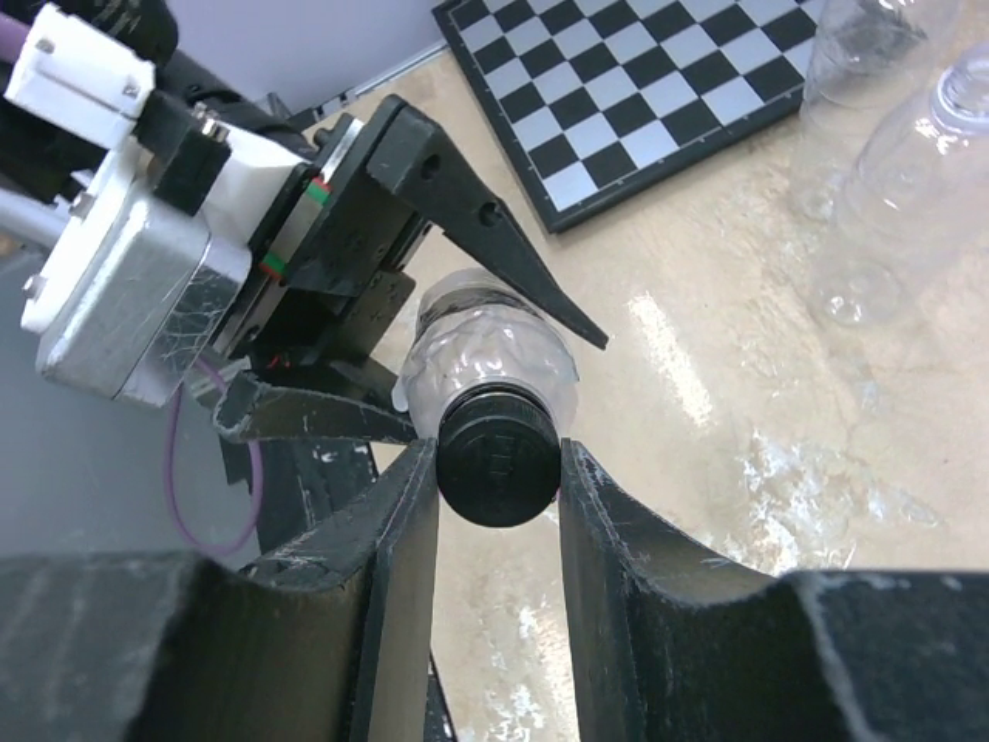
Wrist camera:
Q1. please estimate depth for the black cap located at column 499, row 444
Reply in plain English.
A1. Roughly 14.2 centimeters.

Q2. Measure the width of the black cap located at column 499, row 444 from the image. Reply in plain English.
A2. My estimate is 2.9 centimeters.

